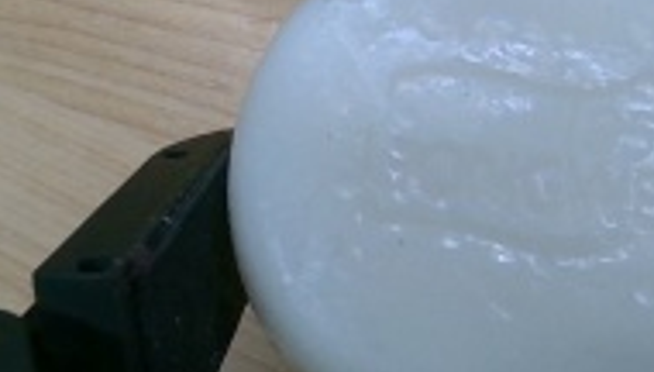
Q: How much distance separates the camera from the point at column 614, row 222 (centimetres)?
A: 6.9
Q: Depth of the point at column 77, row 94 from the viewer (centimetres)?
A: 14.4
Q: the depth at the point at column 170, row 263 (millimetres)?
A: 75
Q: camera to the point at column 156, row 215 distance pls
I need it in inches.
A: 3.0
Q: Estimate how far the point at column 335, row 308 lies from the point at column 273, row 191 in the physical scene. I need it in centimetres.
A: 1.3
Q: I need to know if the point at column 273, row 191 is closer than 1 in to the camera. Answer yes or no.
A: No.
